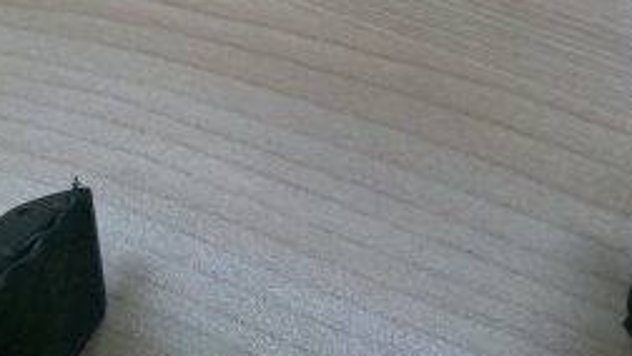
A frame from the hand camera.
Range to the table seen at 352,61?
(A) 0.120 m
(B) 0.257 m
(A) 0.120 m
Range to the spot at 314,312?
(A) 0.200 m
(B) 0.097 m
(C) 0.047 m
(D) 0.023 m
(B) 0.097 m
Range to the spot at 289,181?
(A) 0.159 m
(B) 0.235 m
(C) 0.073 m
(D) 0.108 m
(D) 0.108 m
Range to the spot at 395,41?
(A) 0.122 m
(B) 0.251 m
(A) 0.122 m
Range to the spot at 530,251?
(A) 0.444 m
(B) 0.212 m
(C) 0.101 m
(C) 0.101 m
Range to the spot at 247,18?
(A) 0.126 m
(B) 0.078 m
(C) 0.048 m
(A) 0.126 m
